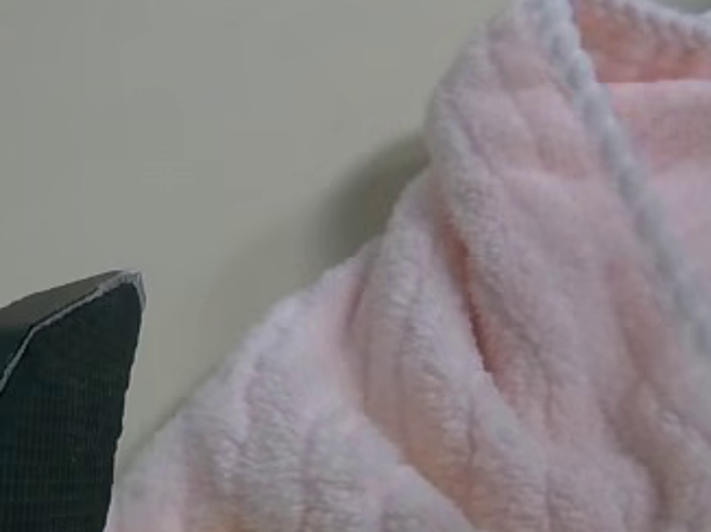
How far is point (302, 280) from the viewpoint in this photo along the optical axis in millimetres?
224

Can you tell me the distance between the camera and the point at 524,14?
21.7 cm

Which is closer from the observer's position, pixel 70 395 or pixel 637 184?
pixel 70 395

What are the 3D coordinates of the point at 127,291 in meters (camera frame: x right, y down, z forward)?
(-0.026, 0.003, 0.097)

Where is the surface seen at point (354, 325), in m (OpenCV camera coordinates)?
(0.000, 0.013, 0.195)

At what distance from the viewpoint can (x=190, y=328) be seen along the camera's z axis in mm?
209

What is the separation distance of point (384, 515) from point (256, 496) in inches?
1.02

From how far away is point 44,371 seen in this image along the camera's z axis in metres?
0.075

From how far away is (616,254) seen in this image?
0.182m

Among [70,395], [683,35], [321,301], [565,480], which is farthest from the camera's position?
[683,35]

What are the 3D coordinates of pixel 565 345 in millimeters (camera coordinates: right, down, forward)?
(43, 16, 174)

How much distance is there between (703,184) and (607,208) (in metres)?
0.078

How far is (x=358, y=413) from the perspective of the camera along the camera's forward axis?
0.563 ft

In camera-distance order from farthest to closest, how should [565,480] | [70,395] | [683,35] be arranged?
[683,35]
[565,480]
[70,395]

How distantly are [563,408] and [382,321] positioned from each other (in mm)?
42

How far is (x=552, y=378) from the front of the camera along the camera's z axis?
17.1 centimetres

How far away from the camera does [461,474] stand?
0.154m

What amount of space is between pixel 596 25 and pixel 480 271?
10.7 cm

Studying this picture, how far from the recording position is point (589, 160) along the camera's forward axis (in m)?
0.189

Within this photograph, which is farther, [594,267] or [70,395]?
[594,267]

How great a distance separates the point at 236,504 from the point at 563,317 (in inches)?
2.92

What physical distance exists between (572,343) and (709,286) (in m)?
0.052
